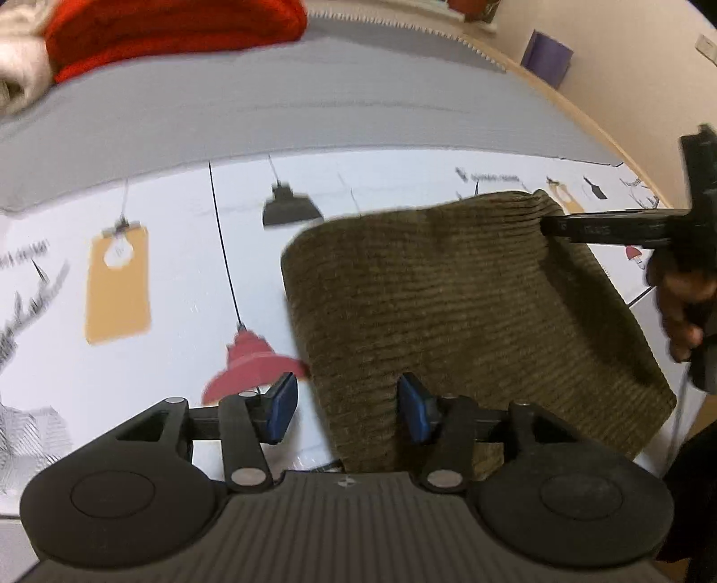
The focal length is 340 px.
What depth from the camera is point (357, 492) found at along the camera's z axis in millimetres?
57

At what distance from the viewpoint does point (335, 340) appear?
170mm

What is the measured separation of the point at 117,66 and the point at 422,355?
0.79 meters

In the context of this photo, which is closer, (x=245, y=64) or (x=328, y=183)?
(x=328, y=183)

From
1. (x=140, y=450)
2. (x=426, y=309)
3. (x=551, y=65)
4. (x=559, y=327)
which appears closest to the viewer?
(x=140, y=450)

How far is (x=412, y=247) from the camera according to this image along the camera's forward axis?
0.20m

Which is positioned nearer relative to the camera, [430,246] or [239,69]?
[430,246]

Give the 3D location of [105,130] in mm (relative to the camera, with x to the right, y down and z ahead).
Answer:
(-338, -234, 329)

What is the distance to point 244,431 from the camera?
0.259 ft

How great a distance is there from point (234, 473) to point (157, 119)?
474 mm

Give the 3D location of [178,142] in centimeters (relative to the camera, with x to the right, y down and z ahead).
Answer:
(-20.3, -18.7, 33.1)

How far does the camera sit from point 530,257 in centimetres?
23.2

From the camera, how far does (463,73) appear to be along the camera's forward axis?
2.372ft

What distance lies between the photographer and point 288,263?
0.628ft

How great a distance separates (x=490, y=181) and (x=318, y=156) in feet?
0.76

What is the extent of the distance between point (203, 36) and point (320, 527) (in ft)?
2.57

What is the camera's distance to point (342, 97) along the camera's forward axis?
1.508ft
